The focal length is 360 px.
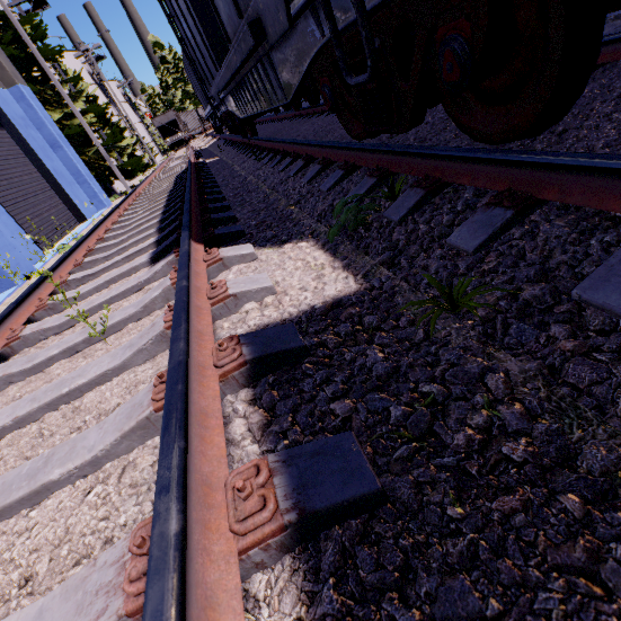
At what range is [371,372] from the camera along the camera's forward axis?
1.47 m

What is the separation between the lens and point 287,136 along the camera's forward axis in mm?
8878

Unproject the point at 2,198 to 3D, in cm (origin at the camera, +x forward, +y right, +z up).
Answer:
(1045, -881, 318)

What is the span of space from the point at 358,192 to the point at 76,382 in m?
2.59

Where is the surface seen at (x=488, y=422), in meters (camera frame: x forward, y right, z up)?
(1.11, 0.56, -0.35)

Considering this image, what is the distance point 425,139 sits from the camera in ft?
12.1

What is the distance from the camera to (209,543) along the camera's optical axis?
875 millimetres

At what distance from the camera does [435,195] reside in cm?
249

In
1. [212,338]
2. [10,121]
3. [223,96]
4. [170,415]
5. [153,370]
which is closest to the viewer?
[170,415]

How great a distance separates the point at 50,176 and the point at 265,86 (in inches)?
491

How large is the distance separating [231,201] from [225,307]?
3.76 metres

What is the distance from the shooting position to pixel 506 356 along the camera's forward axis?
1.33m

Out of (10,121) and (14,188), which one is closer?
(14,188)

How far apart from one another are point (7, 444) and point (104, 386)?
635mm

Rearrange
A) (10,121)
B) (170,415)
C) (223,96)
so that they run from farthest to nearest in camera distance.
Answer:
(10,121)
(223,96)
(170,415)

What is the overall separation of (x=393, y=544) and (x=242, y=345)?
1019mm

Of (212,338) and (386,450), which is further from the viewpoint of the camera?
(212,338)

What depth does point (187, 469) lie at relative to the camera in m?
1.01

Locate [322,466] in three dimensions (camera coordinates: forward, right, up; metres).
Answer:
(1.03, 0.04, -0.45)

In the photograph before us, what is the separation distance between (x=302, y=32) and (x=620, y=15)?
503cm

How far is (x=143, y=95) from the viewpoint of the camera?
67128 mm

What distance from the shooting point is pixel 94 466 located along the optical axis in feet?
5.15
